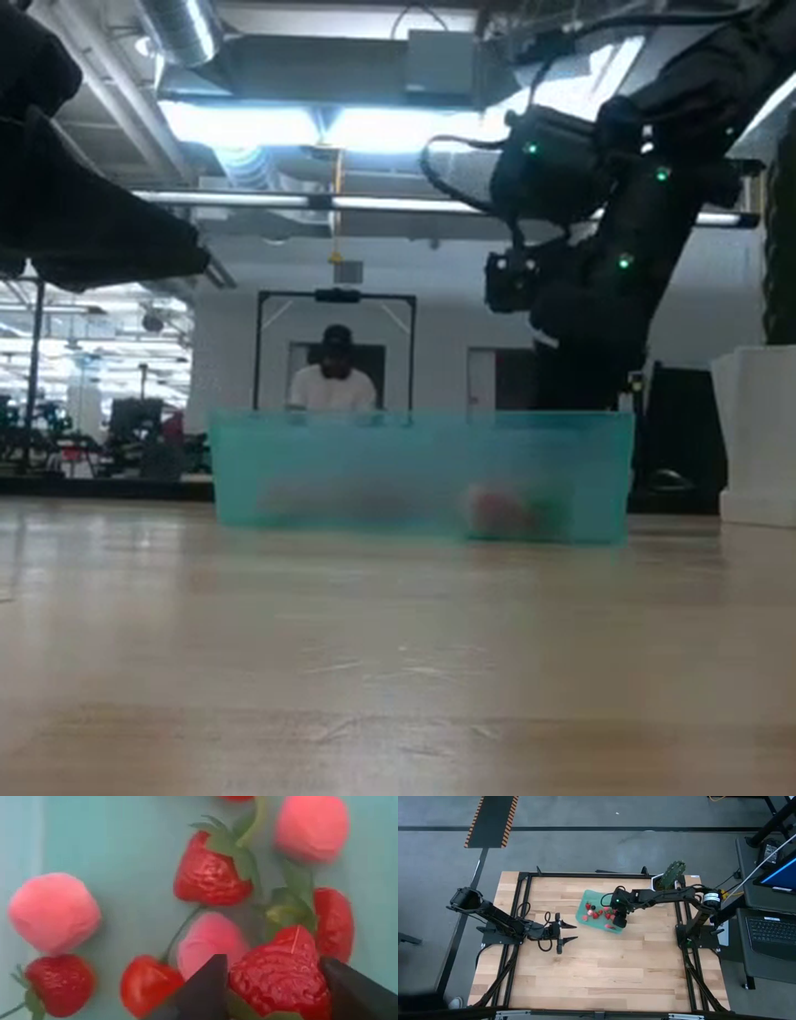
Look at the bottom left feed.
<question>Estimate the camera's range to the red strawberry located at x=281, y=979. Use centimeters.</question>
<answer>The camera is 8.8 cm from the red strawberry located at x=281, y=979.</answer>
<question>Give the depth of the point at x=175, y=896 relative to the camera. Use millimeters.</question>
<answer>Its depth is about 152 mm.</answer>
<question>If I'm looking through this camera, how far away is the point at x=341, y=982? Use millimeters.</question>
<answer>Close to 81 mm.</answer>
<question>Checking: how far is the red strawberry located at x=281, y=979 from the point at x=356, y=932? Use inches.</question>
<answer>roughly 2.9 in</answer>
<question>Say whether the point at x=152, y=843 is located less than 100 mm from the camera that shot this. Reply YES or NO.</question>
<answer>NO</answer>
